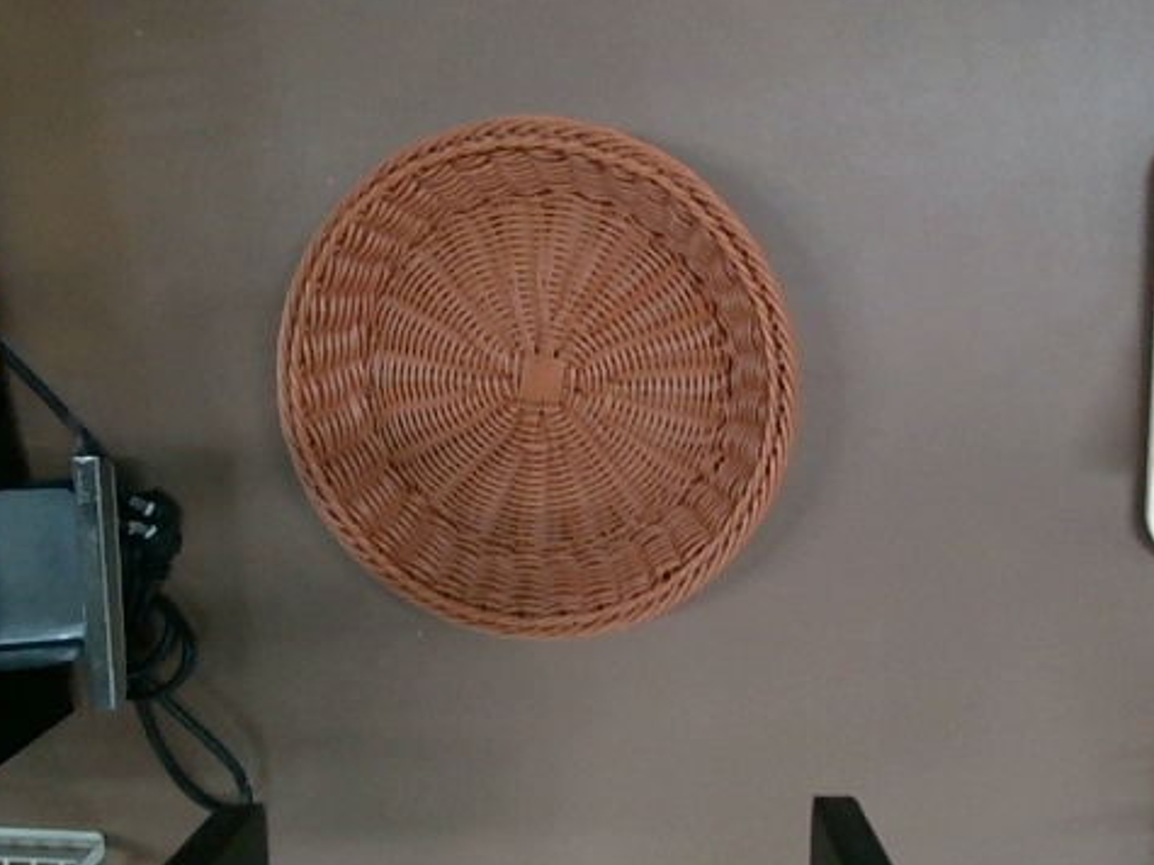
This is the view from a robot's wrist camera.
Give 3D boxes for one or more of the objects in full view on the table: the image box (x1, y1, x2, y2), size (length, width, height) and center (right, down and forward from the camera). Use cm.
round wicker basket: [279, 117, 797, 637]; [28.5, 28.2, 5.5]; [-1.9, -2.8, 55.9] cm

